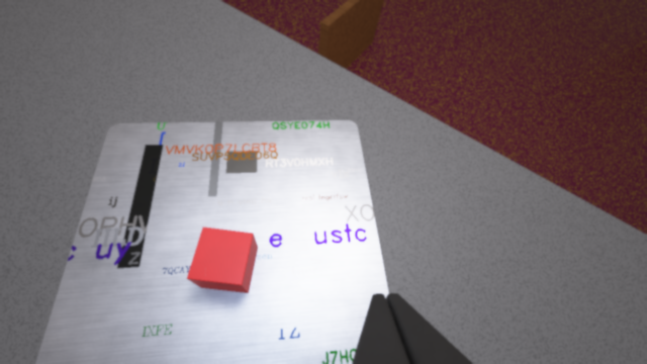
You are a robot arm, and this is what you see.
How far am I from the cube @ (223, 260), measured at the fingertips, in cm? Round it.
13 centimeters
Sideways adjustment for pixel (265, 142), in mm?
96 millimeters to the left
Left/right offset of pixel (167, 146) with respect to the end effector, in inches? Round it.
8 inches to the left
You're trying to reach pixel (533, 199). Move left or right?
Right
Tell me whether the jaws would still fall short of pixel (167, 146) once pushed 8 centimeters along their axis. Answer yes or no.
Yes
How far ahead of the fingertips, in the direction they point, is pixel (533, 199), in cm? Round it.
18 centimeters
